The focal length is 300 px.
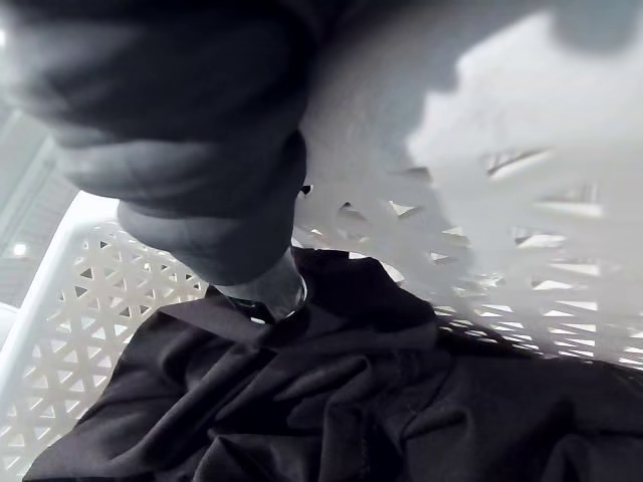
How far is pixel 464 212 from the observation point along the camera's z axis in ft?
0.244

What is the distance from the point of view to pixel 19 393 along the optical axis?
6.15 inches

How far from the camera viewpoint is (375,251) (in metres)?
0.106

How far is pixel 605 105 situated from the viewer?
44 mm

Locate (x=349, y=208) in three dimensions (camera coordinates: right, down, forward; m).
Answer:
(0.010, -0.013, 0.087)

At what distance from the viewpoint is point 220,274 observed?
0.079 metres

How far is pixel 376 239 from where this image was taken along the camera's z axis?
9.8 cm

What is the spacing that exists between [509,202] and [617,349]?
11.7cm

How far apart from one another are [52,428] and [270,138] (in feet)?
0.693

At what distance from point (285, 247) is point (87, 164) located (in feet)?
0.151

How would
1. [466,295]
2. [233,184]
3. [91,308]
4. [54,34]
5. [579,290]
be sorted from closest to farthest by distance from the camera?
[54,34]
[233,184]
[579,290]
[466,295]
[91,308]

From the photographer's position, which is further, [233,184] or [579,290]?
[579,290]

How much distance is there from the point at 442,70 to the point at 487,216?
40 mm

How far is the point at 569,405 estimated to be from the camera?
0.420 feet

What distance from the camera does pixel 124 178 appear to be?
5.4 centimetres

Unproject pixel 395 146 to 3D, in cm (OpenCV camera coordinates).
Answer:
(1.7, -2.2, 6.3)

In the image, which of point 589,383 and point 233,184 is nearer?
point 233,184

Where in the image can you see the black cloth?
(302, 403)
